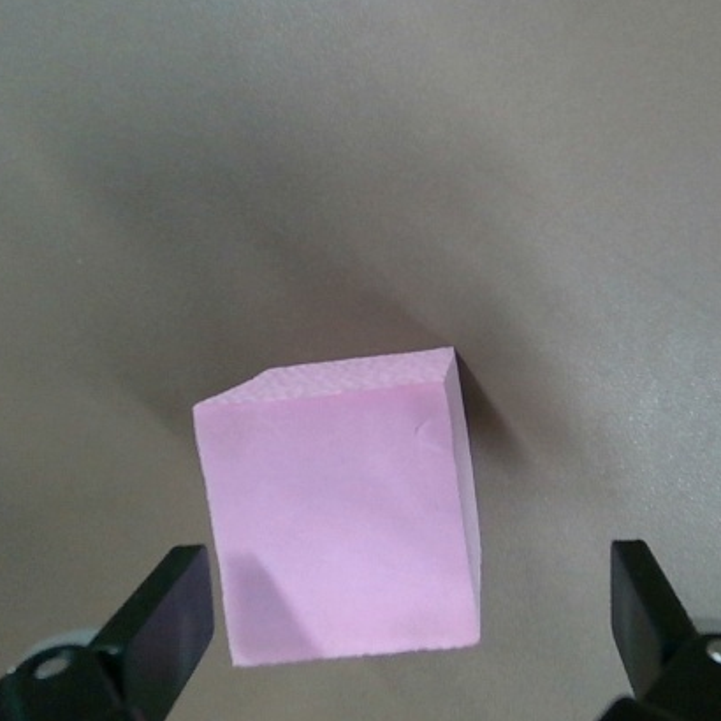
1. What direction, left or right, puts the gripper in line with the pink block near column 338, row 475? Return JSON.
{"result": "left"}
